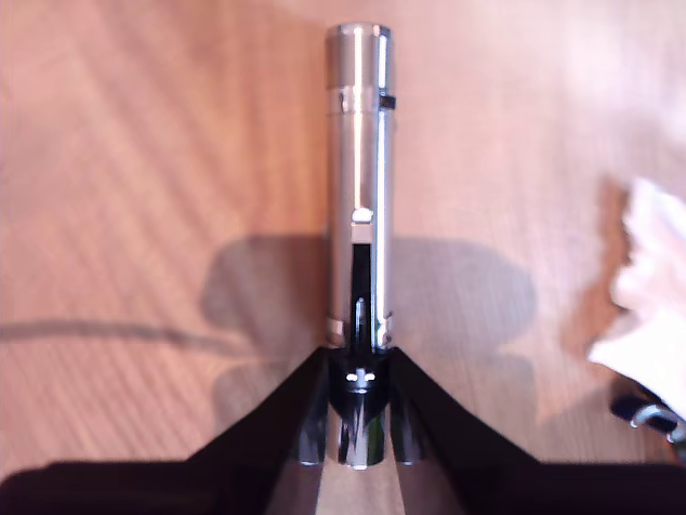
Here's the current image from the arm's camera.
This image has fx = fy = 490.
- the spot at (45, 214) distance to camera (m): 0.122
- the spot at (266, 355) to the crumpled white tissue at (651, 291) dist (m): 0.130
- camera depth of the metallic laser pointer at (359, 182) (m): 0.124
- farther from lens, the spot at (338, 202) or the spot at (646, 439): spot at (646, 439)
- closest to lens, the spot at (228, 347) or the crumpled white tissue at (651, 291): spot at (228, 347)
